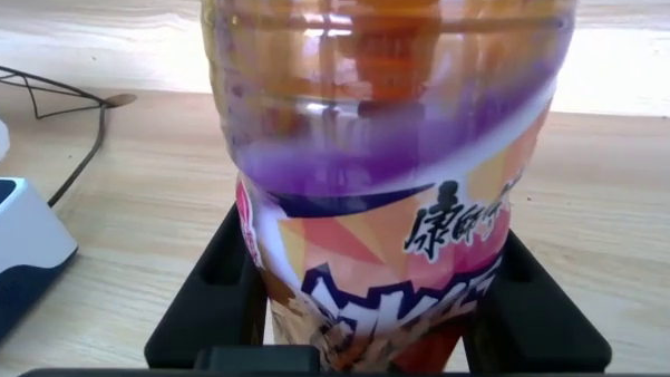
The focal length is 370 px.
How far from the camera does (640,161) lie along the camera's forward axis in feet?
1.02

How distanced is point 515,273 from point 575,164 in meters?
0.28

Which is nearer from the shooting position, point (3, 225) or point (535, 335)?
point (535, 335)

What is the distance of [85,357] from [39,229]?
0.292 feet

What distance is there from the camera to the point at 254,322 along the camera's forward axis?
7.9 centimetres

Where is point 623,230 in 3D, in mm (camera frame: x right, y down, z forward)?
(200, 29, 255)

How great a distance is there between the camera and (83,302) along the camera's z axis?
23.4cm

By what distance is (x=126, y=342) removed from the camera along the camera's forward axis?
210 millimetres

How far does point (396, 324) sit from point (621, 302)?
0.21 metres

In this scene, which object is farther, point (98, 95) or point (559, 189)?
point (98, 95)

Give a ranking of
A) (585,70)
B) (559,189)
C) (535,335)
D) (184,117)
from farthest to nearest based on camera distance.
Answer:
(184,117)
(585,70)
(559,189)
(535,335)

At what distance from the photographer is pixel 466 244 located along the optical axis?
0.07 meters

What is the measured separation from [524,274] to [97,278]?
0.27 m

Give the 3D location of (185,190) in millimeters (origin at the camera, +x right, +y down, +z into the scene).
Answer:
(-133, 1, 323)

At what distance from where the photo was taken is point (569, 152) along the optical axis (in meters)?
0.33

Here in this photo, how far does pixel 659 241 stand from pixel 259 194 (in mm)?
293

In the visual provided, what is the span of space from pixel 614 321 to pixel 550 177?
0.13 metres

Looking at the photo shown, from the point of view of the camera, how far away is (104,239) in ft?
0.92

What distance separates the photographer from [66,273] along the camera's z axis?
10.00 inches

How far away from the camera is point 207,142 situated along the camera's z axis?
38.8 centimetres

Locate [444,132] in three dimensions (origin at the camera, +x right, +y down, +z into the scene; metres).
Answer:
(0.017, -0.009, 0.057)

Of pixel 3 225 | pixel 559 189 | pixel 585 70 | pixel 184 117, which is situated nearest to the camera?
pixel 3 225
